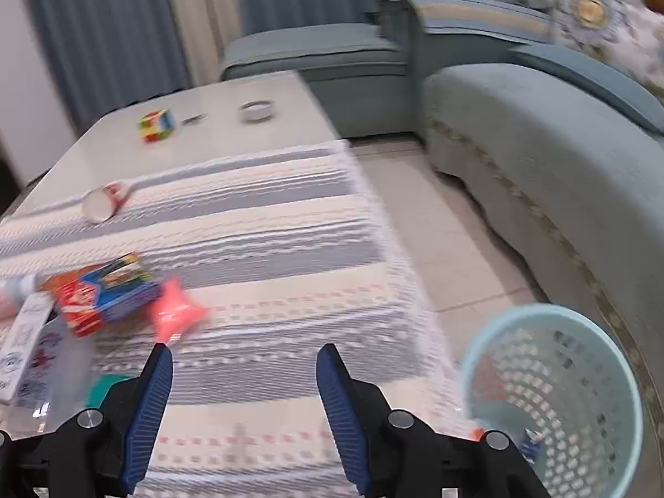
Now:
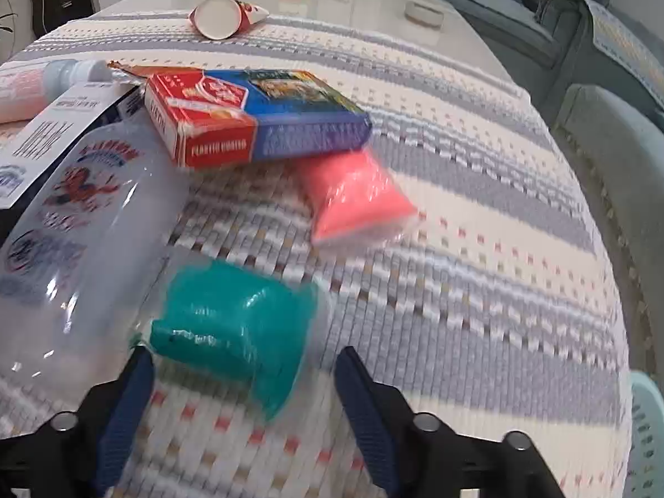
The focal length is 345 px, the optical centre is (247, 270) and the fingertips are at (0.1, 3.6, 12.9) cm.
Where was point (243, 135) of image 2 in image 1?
[99, 317]
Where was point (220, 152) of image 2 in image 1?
[90, 327]
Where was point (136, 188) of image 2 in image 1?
[68, 352]
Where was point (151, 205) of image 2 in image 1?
[77, 355]
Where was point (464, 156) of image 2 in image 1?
[259, 249]
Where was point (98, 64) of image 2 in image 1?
[35, 276]
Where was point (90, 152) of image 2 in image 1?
[47, 340]
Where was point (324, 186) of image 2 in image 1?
[156, 317]
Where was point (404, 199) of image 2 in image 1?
[198, 308]
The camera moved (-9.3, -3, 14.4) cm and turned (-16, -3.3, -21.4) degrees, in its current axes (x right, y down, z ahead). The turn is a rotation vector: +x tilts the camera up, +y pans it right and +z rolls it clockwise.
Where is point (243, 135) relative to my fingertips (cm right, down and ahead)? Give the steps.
Match in image 1: (99, 317)
Lens distortion: too large to triangulate
Estimated depth ≈ 11.5 cm
Right of the camera ≈ -0.1 cm
Down from the camera ≈ -4.8 cm
From the fingertips = (right, down, depth) − fingertips = (-0.1, -4.8, 11.5) − (0.1, 3.6, 12.9) = (-0.2, -8.4, -1.4) cm
Would closing now pinch that exact spot? no
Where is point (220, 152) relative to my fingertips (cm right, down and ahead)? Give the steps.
Match in image 1: (90, 327)
Lens distortion: too large to triangulate
Estimated depth ≈ 11.5 cm
Right of the camera ≈ -0.9 cm
Down from the camera ≈ -4.1 cm
From the fingertips = (right, down, depth) − fingertips = (-0.9, -4.1, 11.5) − (0.1, 3.6, 12.9) = (-1.0, -7.7, -1.4) cm
Would closing now pinch that exact spot? no
